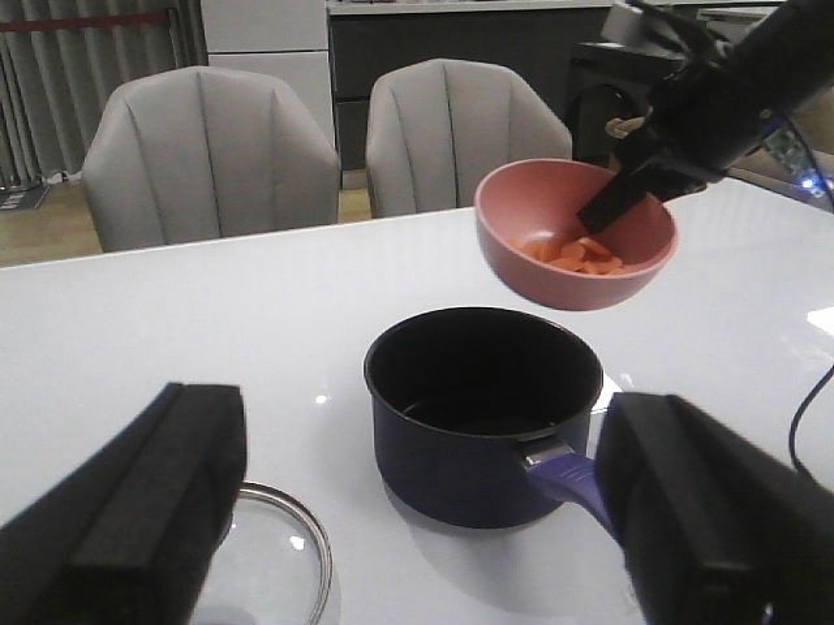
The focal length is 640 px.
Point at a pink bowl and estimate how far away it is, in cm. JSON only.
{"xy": [528, 201], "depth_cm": 46.9}
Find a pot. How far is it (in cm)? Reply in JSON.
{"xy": [485, 393], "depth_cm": 55.3}
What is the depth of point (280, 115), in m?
1.316
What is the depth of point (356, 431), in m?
0.525
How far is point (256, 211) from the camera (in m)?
1.362
